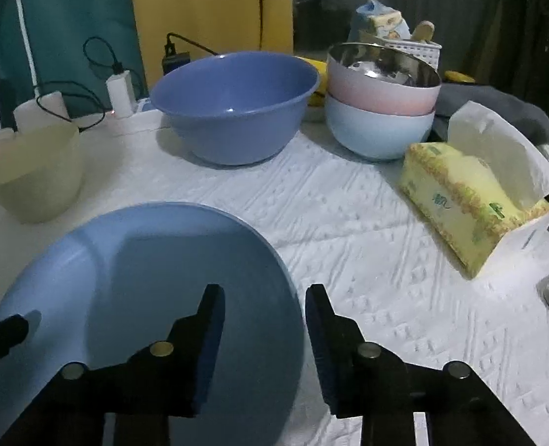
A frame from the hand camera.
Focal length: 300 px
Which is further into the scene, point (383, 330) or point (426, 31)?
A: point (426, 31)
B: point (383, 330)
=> A
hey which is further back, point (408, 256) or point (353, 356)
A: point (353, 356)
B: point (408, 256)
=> B
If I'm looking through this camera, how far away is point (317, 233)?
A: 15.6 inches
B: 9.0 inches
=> B
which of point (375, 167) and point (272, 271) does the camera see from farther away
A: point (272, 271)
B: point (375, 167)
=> B
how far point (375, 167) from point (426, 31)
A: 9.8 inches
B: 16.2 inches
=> A
